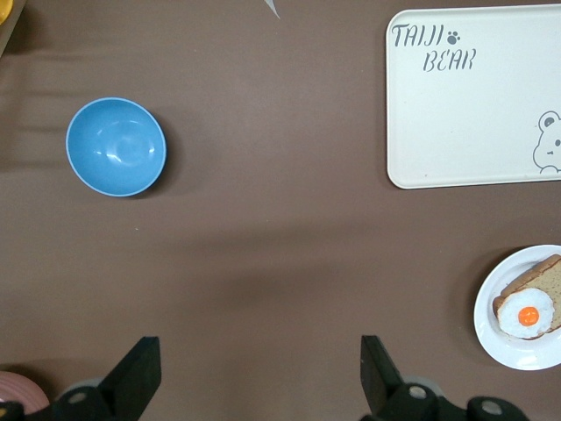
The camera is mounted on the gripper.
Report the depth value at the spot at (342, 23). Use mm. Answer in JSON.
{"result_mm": 501}
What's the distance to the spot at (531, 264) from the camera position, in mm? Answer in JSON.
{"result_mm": 562}
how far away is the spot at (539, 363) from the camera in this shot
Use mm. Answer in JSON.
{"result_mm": 588}
